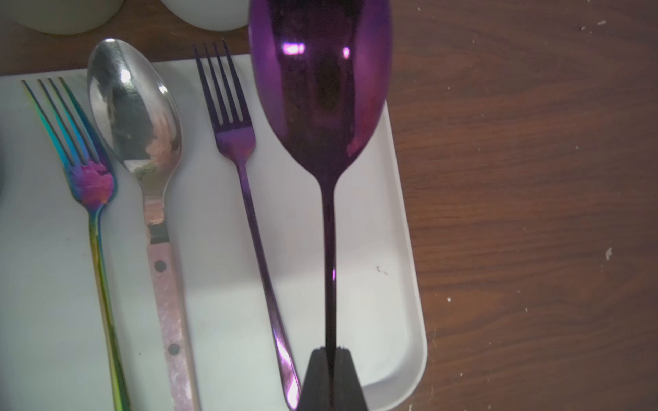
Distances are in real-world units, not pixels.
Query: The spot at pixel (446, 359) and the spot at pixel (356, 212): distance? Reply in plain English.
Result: Straight-line distance, the spot at pixel (446, 359) to the spot at pixel (356, 212): 0.126 m.
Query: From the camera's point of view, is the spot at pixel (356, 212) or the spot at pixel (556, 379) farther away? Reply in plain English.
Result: Between the spot at pixel (356, 212) and the spot at pixel (556, 379), the one that lies farther from the camera is the spot at pixel (556, 379).
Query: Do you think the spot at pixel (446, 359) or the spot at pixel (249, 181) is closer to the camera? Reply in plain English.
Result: Weighing the spot at pixel (446, 359) against the spot at pixel (249, 181) for camera distance, the nearer is the spot at pixel (249, 181).
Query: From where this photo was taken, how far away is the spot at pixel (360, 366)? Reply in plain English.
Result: Along the camera's viewing axis, the spot at pixel (360, 366) is 0.160 m out.
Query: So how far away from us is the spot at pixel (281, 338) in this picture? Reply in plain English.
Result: The z-distance from the camera to the spot at pixel (281, 338) is 0.149 m.
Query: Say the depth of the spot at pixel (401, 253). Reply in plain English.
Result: The spot at pixel (401, 253) sits 0.167 m from the camera.
